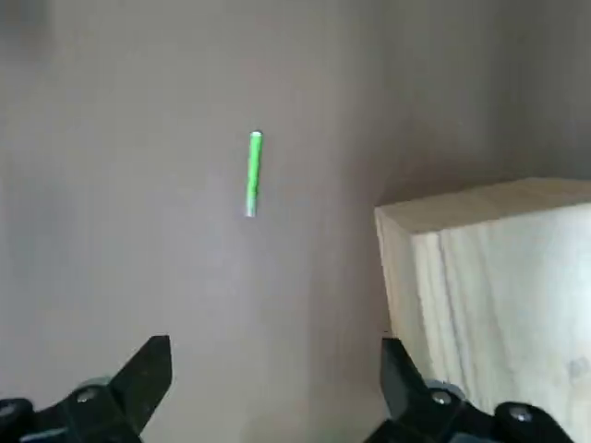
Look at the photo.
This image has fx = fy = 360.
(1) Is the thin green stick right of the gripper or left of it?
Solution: Left.
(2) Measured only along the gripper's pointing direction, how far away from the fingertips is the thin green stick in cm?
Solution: ~42.1 cm.
